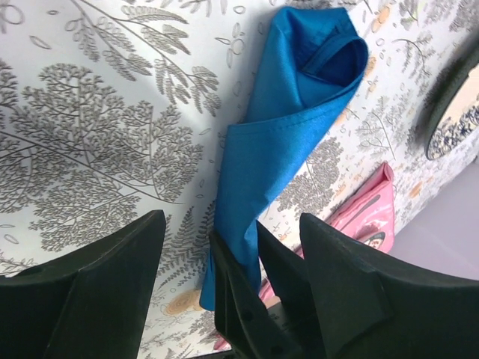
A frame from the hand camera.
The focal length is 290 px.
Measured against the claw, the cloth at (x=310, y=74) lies right.
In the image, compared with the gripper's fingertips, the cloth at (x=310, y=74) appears higher.
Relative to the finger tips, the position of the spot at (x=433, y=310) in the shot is lower.
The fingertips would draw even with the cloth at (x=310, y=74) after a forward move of 80 millimetres.
